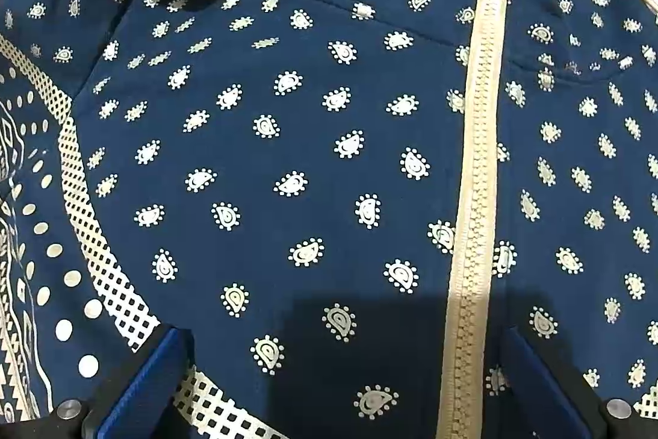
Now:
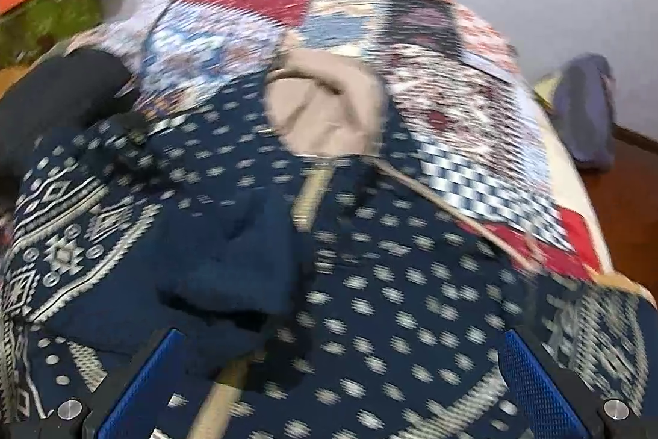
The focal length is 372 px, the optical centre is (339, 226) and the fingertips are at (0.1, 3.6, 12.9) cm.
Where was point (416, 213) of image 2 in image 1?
[626, 13]
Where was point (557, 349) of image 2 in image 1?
out of view
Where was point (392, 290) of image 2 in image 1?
[631, 121]
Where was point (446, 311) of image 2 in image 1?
out of view
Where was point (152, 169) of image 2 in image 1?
out of view
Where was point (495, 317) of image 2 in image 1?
out of view
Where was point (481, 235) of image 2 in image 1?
out of view
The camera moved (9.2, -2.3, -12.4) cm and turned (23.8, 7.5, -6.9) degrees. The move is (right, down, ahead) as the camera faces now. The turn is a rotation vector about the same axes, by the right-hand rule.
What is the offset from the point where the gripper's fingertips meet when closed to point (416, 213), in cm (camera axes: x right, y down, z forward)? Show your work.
Match in image 1: (626, 13)
Lens distortion: too large to triangulate
Depth by eye ≈ 32.2 cm
Right of the camera ≈ 6.8 cm
Down from the camera ≈ -1.2 cm
Offset = (right, down, depth) − fingertips = (6.8, -1.2, 32.2) − (0.1, 3.6, 12.9) = (6.7, -4.8, 19.3) cm
Between the fingers? no
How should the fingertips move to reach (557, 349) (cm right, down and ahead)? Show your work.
Match in image 1: out of view, so can't triangulate
Depth by eye ≈ 25.8 cm
Right of the camera ≈ 18.1 cm
Down from the camera ≈ 10.2 cm
Offset = (right, down, depth) − fingertips = (18.1, 10.2, 25.8) − (0.1, 3.6, 12.9) = (18.0, 6.6, 12.9) cm
Between the fingers? no
